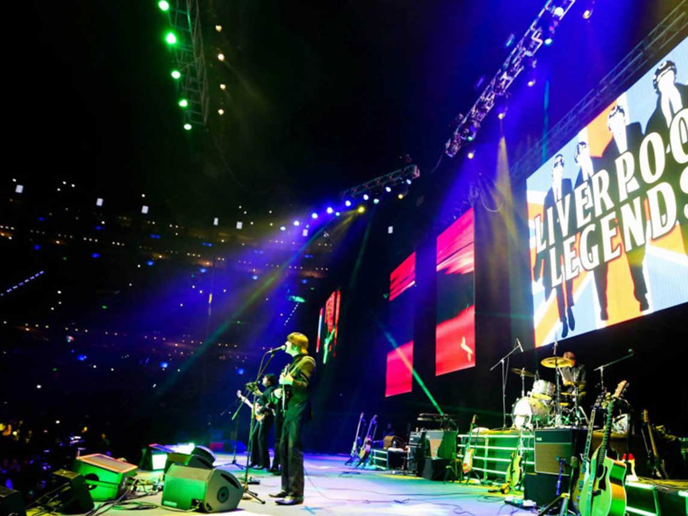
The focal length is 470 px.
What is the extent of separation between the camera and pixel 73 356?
72.2ft

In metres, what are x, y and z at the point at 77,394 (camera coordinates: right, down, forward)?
(-10.94, 5.60, 19.10)

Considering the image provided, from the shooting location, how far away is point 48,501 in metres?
3.44

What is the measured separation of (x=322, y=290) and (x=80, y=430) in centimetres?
1228

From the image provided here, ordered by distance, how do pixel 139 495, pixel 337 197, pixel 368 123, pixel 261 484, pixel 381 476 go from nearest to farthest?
pixel 139 495, pixel 261 484, pixel 381 476, pixel 368 123, pixel 337 197

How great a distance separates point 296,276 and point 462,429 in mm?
15810

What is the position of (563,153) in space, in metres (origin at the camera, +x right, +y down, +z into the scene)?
(3.53, -1.67, 7.48)

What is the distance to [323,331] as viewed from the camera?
2114 cm

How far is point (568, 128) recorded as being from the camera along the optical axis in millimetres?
7464

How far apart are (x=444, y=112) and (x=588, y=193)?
14.7 ft

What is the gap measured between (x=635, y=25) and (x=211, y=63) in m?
8.54

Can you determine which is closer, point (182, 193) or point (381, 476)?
point (381, 476)

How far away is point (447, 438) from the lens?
26.3 feet

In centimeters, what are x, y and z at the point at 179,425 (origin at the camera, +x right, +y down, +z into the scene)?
(-649, 660, 1842)

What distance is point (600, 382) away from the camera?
676 centimetres

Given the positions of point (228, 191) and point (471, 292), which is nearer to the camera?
point (471, 292)

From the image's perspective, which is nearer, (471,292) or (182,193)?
(471,292)

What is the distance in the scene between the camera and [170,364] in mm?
25102

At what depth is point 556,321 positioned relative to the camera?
716 centimetres

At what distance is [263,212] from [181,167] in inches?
191

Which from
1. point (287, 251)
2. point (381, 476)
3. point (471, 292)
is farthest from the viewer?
point (287, 251)

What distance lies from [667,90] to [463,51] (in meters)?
4.16

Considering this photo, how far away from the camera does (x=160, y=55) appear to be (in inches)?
407
